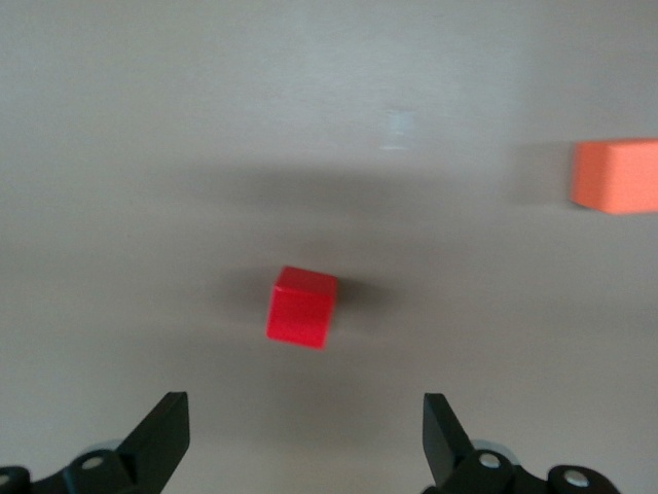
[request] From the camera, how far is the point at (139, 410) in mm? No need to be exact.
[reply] 414 mm
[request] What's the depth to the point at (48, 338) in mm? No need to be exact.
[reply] 392 mm
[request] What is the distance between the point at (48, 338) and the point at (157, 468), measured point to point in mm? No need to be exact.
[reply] 352 mm
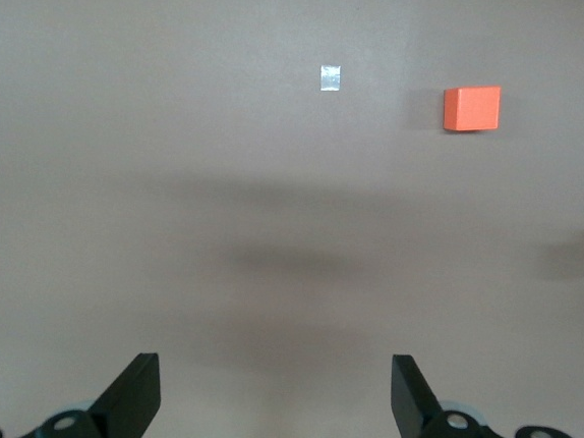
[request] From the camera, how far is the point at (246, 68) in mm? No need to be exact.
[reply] 494 mm
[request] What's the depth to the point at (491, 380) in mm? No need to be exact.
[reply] 602 mm
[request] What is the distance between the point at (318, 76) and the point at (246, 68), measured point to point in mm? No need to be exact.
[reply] 91 mm
